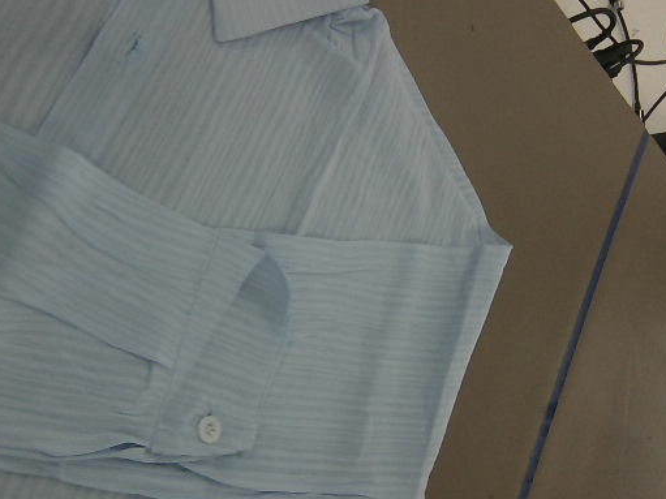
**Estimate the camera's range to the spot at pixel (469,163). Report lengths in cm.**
41.0

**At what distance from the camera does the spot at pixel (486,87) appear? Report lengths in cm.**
42.1

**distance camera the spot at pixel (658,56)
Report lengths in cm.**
77.6

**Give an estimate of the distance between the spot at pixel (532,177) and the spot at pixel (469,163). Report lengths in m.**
0.068

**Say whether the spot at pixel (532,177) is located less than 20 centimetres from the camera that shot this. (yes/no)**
no

